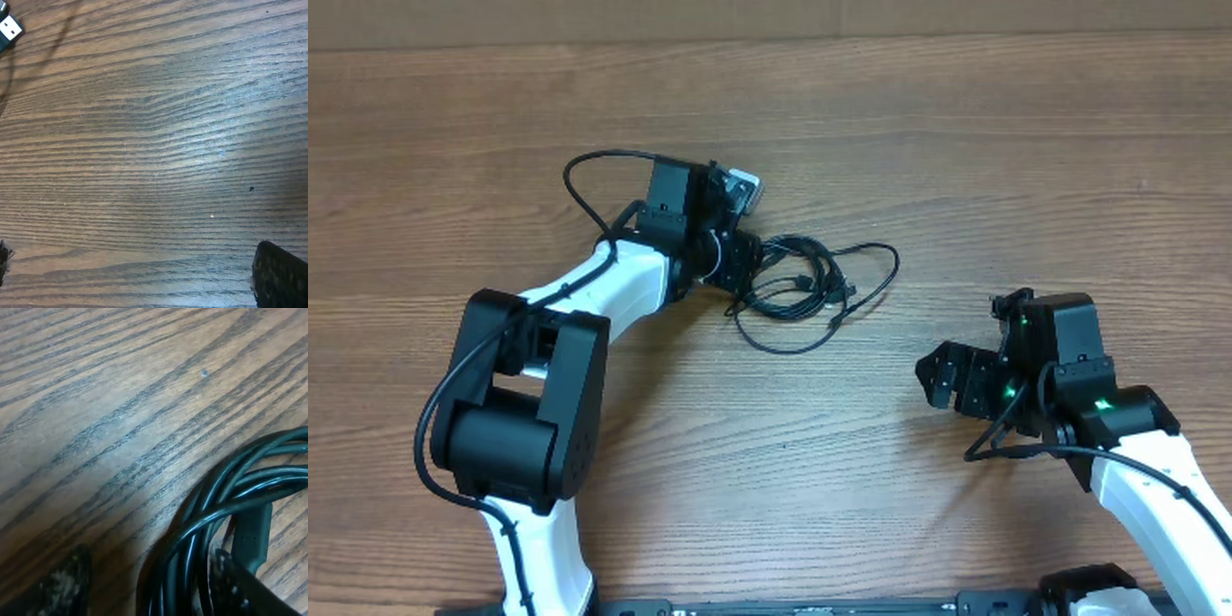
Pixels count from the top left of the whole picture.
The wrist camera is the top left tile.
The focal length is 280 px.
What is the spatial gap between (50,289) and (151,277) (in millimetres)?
80

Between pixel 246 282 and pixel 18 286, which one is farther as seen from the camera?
pixel 18 286

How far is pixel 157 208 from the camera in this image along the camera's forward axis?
16.1 cm

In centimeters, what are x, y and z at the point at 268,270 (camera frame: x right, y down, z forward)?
(3.5, 3.6, 8.9)

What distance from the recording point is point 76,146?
6.98 inches

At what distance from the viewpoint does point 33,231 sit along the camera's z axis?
19.3 cm

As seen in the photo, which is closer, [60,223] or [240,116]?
[240,116]

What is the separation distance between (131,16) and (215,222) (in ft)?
0.413

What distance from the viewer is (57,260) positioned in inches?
7.39

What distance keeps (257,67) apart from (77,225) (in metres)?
0.142

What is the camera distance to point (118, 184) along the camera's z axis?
0.554 ft

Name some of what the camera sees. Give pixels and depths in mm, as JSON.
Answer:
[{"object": "silver plug", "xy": [10, 27], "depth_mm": 187}]

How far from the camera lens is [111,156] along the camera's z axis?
0.556 ft

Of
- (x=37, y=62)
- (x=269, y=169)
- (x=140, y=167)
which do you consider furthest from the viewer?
(x=37, y=62)

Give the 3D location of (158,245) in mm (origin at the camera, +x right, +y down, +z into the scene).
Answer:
(2, 54, 162)

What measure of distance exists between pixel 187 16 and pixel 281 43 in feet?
0.163

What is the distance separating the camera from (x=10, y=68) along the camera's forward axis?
0.632ft

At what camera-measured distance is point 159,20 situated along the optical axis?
15.5 centimetres
